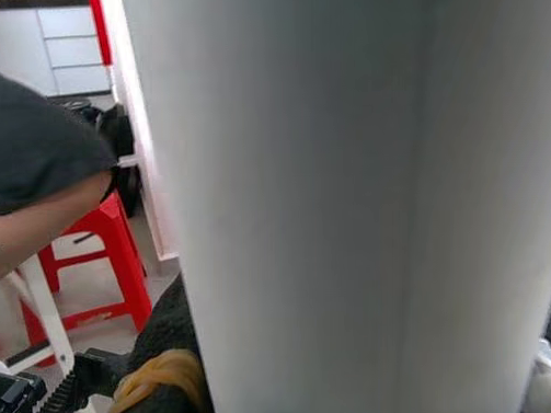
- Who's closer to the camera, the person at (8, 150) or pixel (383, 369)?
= pixel (383, 369)
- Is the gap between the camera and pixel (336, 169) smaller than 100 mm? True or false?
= True
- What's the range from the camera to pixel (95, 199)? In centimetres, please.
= 69.0
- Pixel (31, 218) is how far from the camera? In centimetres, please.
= 64.9
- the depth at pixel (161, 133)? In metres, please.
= 0.063
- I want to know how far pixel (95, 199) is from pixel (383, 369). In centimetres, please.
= 69.6
